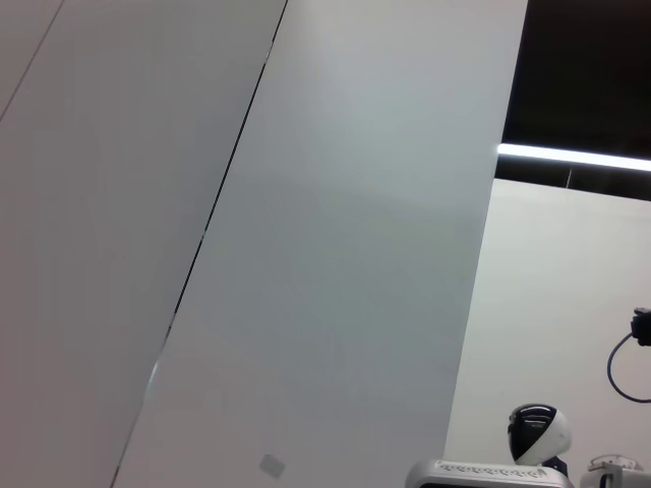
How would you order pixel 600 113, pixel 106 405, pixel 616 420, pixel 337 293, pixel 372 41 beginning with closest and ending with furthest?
1. pixel 106 405
2. pixel 337 293
3. pixel 372 41
4. pixel 616 420
5. pixel 600 113

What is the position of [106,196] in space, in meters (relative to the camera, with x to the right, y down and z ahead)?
(-0.241, -0.057, 0.708)

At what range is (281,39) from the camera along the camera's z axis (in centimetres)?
108.1

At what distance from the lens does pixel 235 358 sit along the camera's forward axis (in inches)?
33.66

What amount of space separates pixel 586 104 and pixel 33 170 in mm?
3555

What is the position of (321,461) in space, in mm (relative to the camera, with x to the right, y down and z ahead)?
(4, 271, 786)

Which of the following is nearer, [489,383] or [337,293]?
[337,293]

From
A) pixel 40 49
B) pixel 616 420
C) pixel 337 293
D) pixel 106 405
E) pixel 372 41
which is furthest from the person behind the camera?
pixel 616 420

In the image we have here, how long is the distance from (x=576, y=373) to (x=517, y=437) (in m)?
0.639

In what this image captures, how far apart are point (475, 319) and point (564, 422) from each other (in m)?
0.666

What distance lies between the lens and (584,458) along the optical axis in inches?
92.22

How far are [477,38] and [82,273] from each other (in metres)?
0.730

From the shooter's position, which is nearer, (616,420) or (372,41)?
(372,41)

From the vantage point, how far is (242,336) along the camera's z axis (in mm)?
867

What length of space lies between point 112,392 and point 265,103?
0.518 metres

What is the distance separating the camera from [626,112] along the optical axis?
138.31 inches

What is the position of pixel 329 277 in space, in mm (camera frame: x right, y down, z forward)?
(15, 44, 888)

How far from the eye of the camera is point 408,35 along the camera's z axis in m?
1.053

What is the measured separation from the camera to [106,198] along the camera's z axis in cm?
70.9

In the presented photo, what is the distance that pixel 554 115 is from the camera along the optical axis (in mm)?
3724

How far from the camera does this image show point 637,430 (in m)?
2.357

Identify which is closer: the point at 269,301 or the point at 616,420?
the point at 269,301

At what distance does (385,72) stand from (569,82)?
2.868 metres
